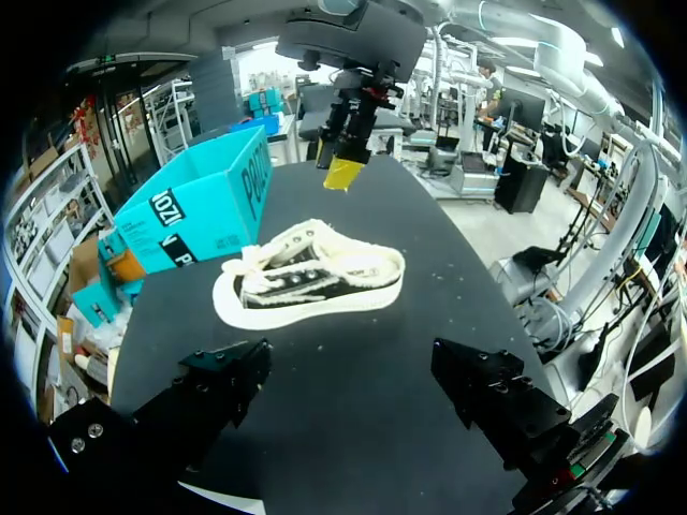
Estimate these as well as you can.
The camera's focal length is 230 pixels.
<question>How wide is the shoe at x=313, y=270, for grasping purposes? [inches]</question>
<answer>Close to 4.6 in.</answer>
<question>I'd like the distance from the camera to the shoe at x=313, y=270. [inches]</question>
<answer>Its depth is about 9.0 in.</answer>
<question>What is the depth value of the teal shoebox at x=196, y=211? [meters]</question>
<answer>About 0.302 m.</answer>
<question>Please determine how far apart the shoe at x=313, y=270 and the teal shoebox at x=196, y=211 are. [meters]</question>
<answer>approx 0.244 m</answer>
